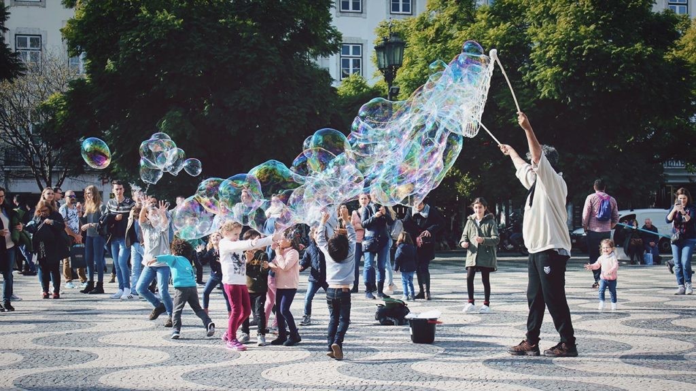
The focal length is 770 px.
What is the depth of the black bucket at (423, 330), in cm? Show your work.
Endpoints: (408, 322), (438, 322)
True size ~ 33.3 cm
Size in pixels = 438 - 408 = 30 px
Distance from the camera = focal length * true size / size in pixels = 770 * 33.3 / 30 = 854.7 cm
